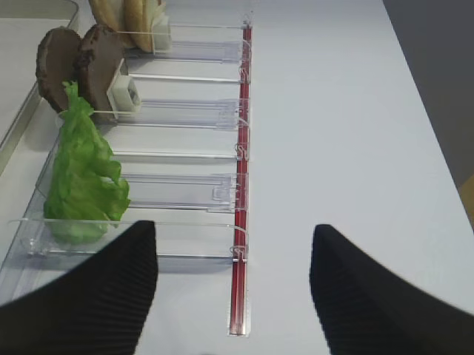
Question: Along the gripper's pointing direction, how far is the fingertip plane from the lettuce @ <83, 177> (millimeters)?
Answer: 147

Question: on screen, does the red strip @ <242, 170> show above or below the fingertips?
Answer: above

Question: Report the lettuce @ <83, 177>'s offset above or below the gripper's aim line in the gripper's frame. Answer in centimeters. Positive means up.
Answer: -4.0

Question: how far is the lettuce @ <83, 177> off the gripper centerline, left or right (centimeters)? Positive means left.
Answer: 11.6

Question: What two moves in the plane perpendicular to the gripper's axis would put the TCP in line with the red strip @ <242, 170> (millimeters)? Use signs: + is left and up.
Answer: [-5, -64]

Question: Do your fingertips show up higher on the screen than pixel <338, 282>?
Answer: yes

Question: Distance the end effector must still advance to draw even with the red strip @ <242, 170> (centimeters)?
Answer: 21.9

